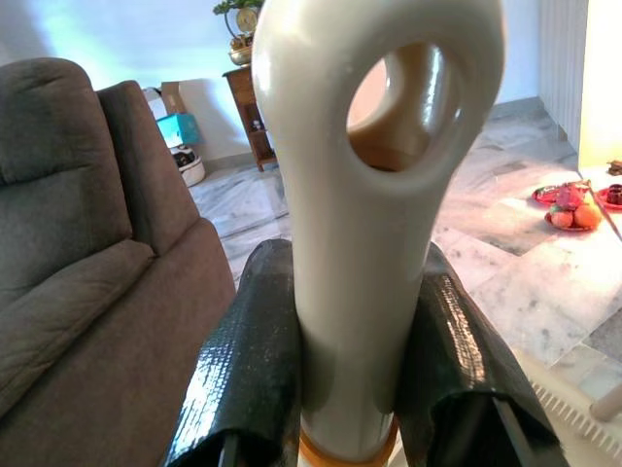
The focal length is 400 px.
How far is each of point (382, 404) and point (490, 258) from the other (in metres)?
1.365

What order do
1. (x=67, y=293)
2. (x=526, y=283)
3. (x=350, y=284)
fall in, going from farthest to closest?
1. (x=526, y=283)
2. (x=67, y=293)
3. (x=350, y=284)

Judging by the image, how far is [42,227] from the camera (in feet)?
2.719

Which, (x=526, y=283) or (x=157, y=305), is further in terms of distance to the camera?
(x=526, y=283)

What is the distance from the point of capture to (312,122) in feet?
0.202

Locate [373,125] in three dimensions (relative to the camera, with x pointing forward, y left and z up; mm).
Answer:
(67, -10, 18)

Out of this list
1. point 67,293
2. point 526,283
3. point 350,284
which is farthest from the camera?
point 526,283

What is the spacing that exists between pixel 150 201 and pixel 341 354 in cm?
94.2

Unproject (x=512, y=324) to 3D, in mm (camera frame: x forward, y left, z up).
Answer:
(1053, -524, -244)

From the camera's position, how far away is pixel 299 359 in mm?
63

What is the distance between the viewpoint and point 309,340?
2.63 inches

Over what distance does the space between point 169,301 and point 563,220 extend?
125.0cm

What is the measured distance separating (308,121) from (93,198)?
90.4cm

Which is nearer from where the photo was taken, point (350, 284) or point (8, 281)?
point (350, 284)

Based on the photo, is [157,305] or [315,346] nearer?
[315,346]

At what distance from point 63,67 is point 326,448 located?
3.259ft

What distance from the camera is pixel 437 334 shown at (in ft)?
0.203

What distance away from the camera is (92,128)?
0.834m

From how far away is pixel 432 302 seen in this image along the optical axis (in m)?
0.067

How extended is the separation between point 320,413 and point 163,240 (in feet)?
3.060

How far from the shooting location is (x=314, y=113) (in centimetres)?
6.1

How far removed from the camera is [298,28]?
59mm

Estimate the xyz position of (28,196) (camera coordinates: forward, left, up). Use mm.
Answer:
(834, 608, 78)
